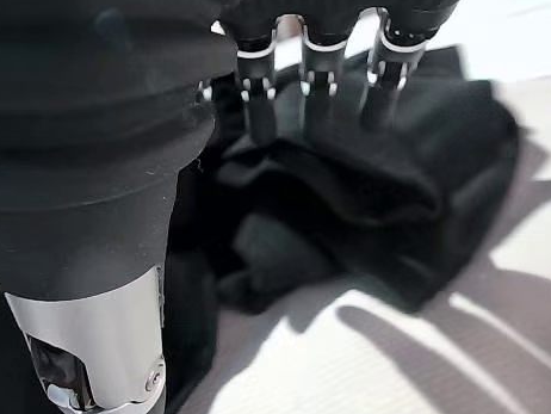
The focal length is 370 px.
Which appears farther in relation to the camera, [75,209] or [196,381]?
[196,381]

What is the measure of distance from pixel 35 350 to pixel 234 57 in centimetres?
7.7

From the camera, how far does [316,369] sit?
16.1cm

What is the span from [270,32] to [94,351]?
10.6cm

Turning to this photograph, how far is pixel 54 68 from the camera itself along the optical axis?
4.5 centimetres

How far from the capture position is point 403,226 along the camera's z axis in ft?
0.606

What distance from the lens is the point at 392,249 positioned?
18.2 centimetres

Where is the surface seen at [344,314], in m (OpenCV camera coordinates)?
(0.033, 0.051, 0.177)

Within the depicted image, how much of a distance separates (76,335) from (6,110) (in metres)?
0.053

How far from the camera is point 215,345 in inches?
6.97

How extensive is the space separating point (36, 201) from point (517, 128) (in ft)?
0.805

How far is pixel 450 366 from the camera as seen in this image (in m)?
0.148

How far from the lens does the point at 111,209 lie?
66 millimetres

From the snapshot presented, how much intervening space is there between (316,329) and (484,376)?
68 millimetres

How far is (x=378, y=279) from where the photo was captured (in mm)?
180

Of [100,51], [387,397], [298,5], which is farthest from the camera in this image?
[387,397]

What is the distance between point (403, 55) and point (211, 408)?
0.158m

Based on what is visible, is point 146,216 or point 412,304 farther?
point 412,304

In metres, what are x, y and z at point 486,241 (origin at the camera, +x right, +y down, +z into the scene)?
(0.107, 0.018, 0.196)

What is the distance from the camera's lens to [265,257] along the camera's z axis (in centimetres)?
18.6

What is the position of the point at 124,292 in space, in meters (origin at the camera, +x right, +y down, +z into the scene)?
(-0.032, 0.018, 0.079)

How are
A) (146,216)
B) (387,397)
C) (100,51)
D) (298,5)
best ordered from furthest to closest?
1. (387,397)
2. (298,5)
3. (146,216)
4. (100,51)

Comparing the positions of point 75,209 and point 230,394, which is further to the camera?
point 230,394
